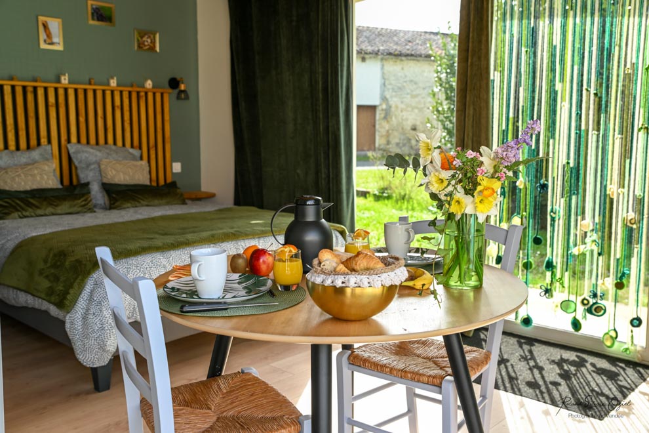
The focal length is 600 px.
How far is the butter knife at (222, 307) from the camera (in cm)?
145.1
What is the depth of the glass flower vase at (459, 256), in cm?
168.8
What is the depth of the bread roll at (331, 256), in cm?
148.1
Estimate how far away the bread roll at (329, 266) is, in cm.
141.4
